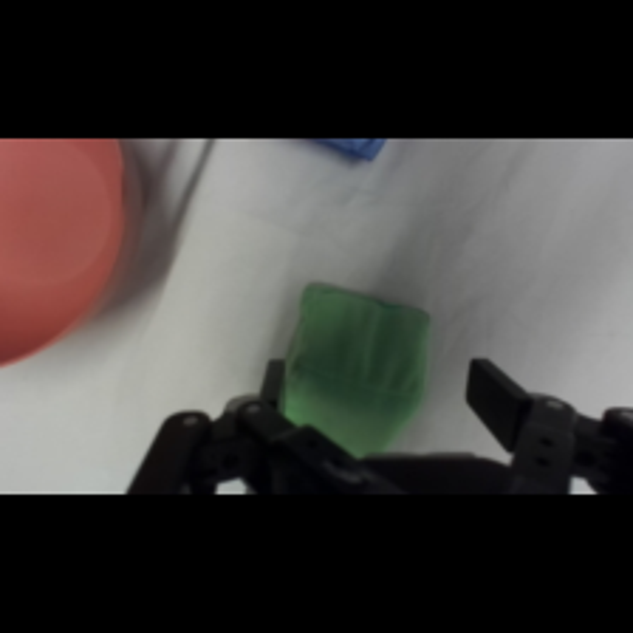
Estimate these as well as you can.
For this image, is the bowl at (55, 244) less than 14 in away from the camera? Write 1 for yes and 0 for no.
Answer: 1
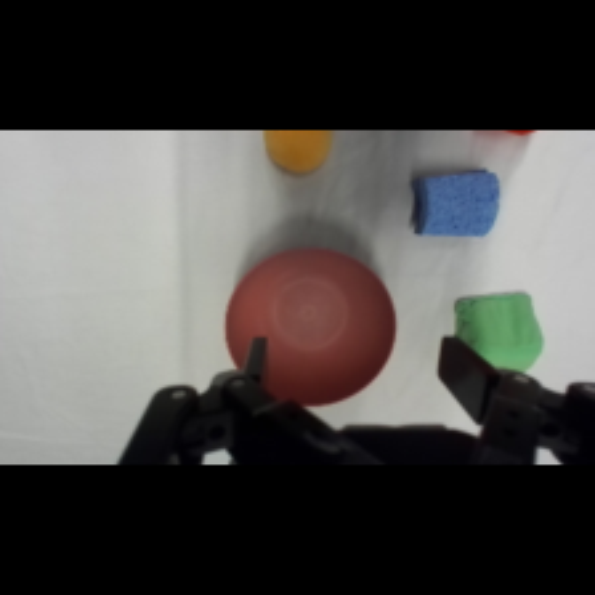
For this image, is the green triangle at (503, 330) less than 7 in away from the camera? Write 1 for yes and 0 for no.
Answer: 0
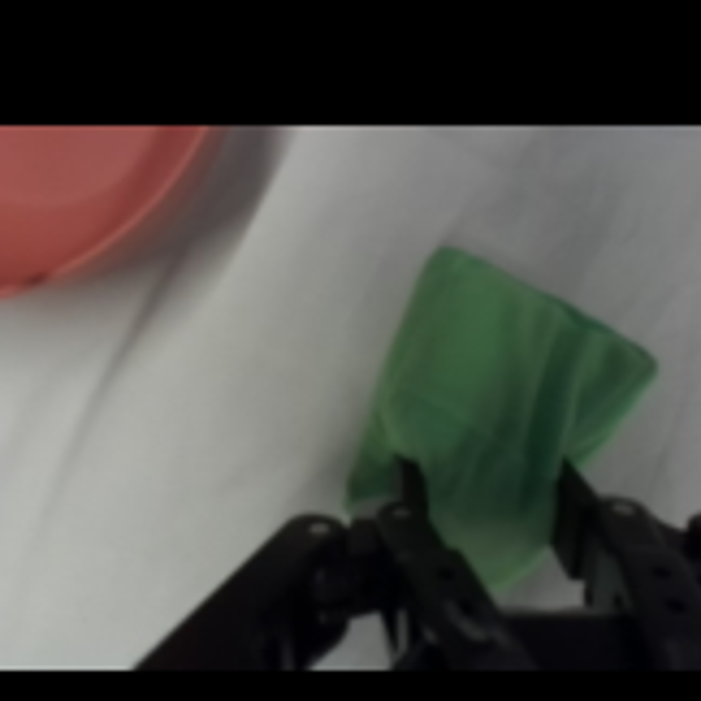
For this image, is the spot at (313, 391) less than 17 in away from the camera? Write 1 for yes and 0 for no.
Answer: 1
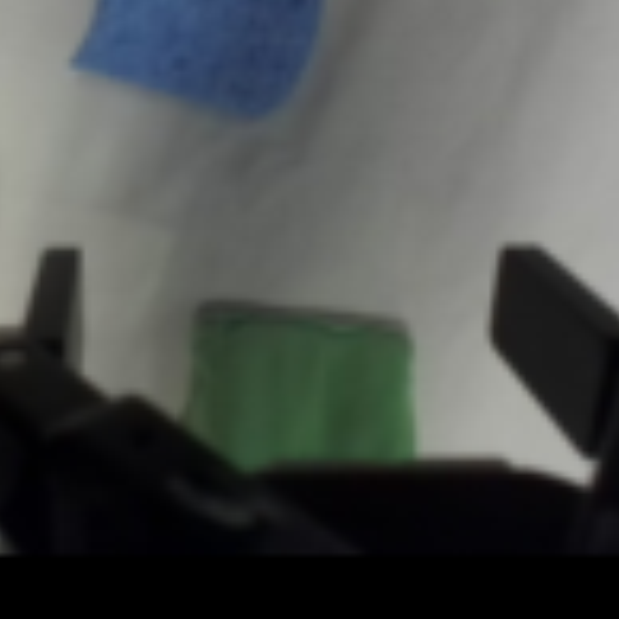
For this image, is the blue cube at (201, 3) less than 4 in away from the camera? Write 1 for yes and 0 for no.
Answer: 0
